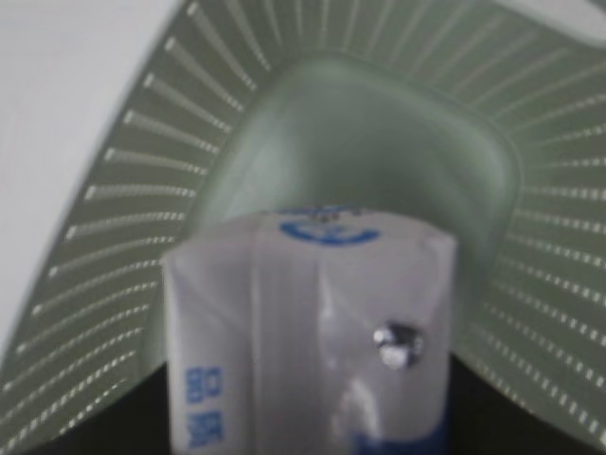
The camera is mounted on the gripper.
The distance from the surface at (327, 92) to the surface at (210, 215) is 8.6 centimeters.
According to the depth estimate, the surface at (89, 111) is 23.2 centimeters from the camera.
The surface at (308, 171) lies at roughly 23.6 centimeters from the camera.
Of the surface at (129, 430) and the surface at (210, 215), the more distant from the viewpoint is the surface at (210, 215).
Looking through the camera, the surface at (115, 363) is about 23.4 centimeters away.
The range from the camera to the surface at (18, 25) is 23.2 centimeters.
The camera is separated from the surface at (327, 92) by 23.3 centimeters.
